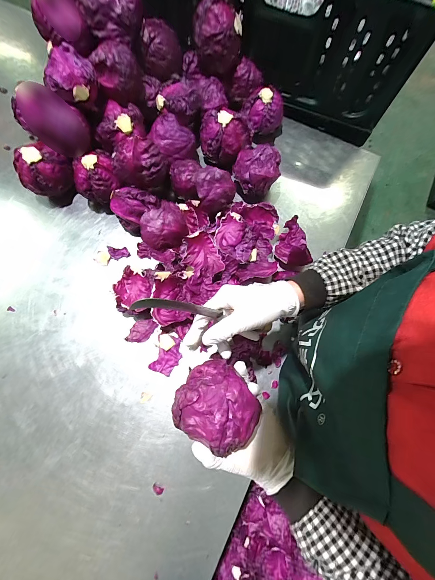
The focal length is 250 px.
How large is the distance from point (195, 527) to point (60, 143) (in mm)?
813

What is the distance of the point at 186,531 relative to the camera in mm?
425

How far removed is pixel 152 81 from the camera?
56.9 cm

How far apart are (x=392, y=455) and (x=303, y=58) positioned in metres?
0.855

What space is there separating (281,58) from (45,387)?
3.124ft

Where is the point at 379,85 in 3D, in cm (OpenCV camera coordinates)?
(36.3, -45.7, 56.2)

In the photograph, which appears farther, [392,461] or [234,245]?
[234,245]

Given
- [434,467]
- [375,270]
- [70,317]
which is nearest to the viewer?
[434,467]

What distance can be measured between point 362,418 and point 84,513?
1.631ft

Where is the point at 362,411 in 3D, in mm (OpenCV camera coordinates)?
(119, 100, 206)

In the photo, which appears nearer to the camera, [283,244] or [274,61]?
[283,244]

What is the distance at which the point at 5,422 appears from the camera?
46.5 centimetres

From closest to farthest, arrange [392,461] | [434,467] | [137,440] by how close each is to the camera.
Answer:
1. [434,467]
2. [392,461]
3. [137,440]

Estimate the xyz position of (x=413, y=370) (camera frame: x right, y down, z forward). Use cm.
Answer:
(14.4, 5.9, 18.4)

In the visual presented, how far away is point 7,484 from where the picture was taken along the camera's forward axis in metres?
0.440

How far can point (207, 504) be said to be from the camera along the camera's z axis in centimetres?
44.0

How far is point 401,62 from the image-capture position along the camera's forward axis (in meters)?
0.509

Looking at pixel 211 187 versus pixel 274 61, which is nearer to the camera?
pixel 211 187

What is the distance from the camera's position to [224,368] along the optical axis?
320mm

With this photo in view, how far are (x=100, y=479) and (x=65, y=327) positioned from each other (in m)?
0.289

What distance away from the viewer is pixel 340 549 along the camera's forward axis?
0.267 m

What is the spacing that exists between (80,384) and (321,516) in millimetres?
440

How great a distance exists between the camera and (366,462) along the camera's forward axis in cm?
19.4
